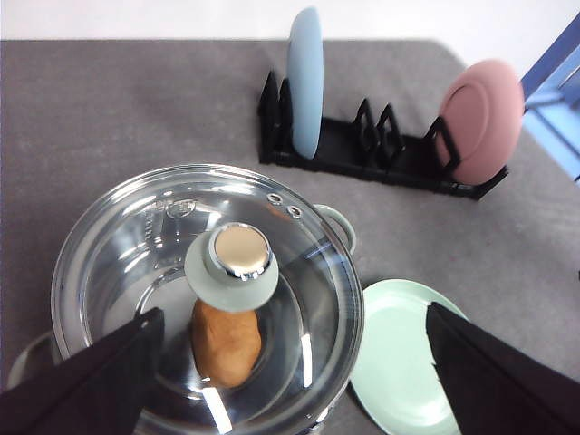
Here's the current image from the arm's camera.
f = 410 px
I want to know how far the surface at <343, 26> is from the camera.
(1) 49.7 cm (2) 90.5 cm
2
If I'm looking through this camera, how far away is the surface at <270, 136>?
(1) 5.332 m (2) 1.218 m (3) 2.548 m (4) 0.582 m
4
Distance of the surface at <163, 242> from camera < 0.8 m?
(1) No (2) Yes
2
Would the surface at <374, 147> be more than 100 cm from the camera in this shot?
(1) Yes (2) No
2
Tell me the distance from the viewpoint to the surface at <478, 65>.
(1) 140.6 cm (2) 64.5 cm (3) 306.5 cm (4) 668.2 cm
2
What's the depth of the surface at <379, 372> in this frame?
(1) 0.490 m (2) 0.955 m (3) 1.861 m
1
